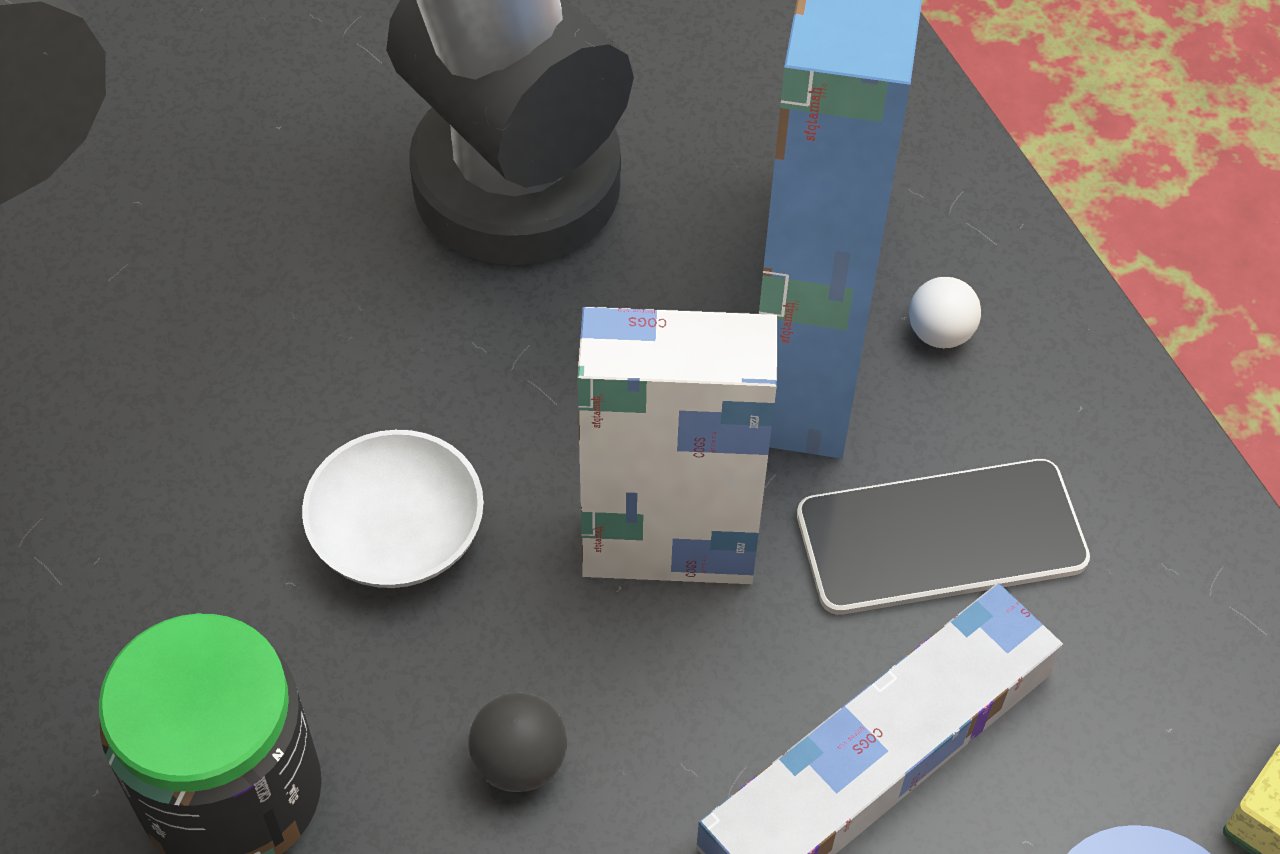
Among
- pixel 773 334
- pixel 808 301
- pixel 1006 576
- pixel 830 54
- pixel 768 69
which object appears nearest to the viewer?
pixel 830 54

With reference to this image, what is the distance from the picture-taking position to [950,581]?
3.391 ft

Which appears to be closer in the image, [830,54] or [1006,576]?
[830,54]

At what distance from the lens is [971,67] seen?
2.403 meters

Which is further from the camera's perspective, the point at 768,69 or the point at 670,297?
the point at 768,69

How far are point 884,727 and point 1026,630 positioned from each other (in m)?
0.091

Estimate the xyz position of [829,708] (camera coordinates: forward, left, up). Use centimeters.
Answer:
(100.2, -9.5, -14.2)

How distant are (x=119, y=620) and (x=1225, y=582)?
22.64 inches

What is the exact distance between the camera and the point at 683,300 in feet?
3.744

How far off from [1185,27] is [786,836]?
176.7 cm

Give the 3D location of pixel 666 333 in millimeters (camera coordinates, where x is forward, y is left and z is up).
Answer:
(901, -12, 42)

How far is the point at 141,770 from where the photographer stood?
86.2cm

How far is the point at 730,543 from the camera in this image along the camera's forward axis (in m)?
1.005

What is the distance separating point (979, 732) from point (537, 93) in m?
0.399

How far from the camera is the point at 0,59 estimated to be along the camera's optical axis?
2.346 ft

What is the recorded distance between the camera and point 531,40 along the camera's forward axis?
103.5cm

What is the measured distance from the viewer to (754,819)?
931 mm
